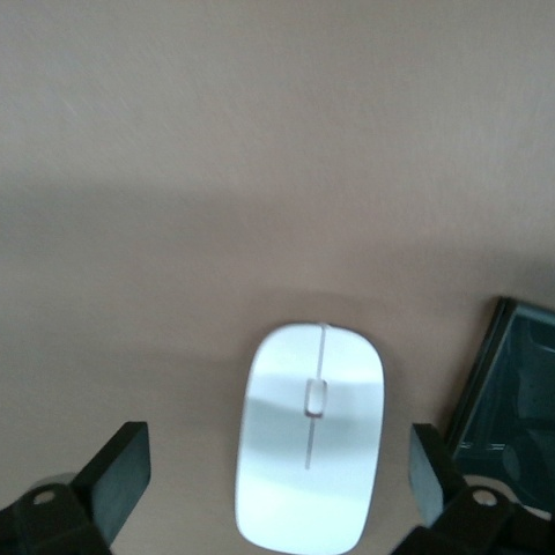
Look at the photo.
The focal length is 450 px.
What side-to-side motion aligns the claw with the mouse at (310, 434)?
11 mm right.
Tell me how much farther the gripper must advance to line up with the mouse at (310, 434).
Around 16 mm.
